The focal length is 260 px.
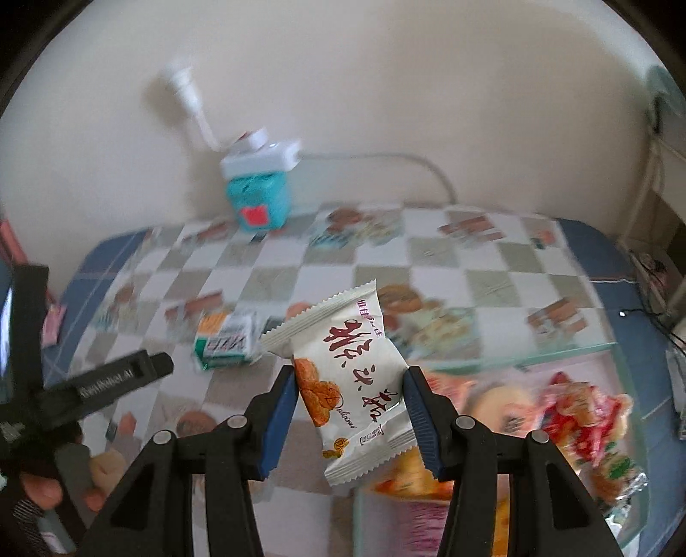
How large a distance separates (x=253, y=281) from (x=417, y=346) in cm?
21.0

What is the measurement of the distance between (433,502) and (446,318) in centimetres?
18.1

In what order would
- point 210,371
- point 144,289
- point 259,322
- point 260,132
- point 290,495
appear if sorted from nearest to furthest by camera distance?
point 290,495
point 210,371
point 259,322
point 260,132
point 144,289

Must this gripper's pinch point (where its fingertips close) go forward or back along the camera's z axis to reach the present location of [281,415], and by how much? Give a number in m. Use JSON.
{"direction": "back", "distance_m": 0.039}

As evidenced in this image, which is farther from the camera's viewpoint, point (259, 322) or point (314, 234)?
point (314, 234)

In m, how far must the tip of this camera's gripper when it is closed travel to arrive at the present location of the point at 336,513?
0.126

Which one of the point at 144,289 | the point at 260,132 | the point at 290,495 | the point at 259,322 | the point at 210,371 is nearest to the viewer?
the point at 290,495

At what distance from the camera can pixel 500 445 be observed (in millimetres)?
66

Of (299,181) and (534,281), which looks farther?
(299,181)

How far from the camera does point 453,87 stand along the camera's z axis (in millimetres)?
254

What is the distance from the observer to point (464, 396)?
0.160 metres

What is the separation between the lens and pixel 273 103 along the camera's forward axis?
0.288 metres

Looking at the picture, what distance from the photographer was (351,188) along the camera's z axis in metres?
0.398

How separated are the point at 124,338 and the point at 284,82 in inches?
16.58

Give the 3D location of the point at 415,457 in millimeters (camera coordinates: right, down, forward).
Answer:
(40, 92, 133)

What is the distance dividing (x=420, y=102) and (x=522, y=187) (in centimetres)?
23.0

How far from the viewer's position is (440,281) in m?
0.292

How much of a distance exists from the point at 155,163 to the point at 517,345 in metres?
0.632

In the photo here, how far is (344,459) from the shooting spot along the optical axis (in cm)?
10.8

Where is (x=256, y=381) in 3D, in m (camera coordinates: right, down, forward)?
(-0.086, 0.074, 0.230)

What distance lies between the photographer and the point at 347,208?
40.5 cm

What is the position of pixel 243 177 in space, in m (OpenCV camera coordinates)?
(-0.150, -0.180, 0.328)

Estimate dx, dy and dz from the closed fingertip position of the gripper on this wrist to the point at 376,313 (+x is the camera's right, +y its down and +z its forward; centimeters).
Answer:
(1.4, -3.1, 0.4)

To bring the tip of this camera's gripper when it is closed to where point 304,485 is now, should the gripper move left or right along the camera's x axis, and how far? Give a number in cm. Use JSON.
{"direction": "left", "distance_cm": 3.5}

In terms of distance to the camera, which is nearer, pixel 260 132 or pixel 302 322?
pixel 302 322

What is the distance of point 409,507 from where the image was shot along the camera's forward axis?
0.132m

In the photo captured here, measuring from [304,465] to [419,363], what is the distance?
0.441ft
